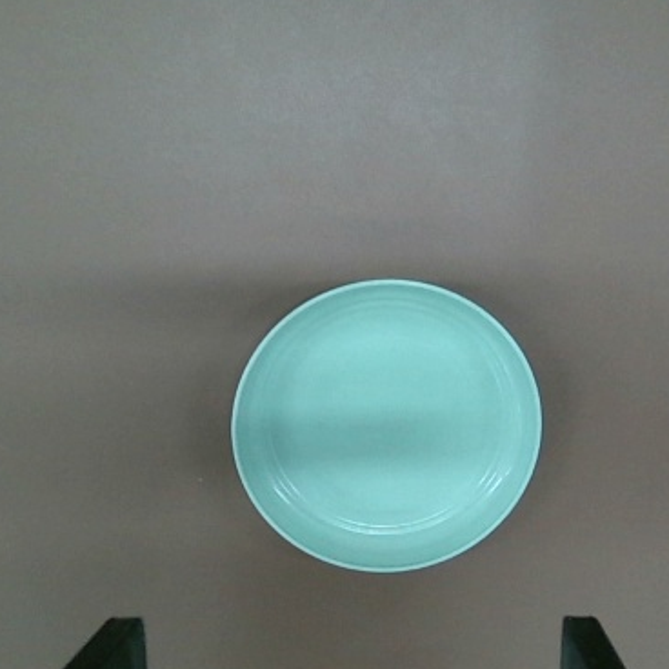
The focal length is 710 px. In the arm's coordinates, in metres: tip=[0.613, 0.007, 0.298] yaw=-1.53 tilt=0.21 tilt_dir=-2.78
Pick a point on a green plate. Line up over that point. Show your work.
Green plate: pixel (388, 402)
Going straight down, the gripper lands at: (352, 330)
Offset right in the image ≈ 0.022 m
Offset up in the image ≈ -0.050 m
Image right, in the arm's axes = (cos(yaw), sin(yaw)) = (cos(-1.53), sin(-1.53)) = (0.041, -0.999)
Image up, in the arm's axes = (-sin(yaw), cos(yaw)) = (0.999, 0.041)
Move = offset right * image right + offset up * image up = 0.022 * (0.041, -0.999) + (-0.050) * (0.999, 0.041) = (-0.049, -0.024) m
Target = tip + move = (0.613, 0.007) + (-0.049, -0.024) = (0.564, -0.017) m
Distance to move = sqrt((-0.049)^2 + (-0.024)^2) = 0.055 m
Lined up to begin with (within 0.02 m)? 0.055 >= 0.02, so no
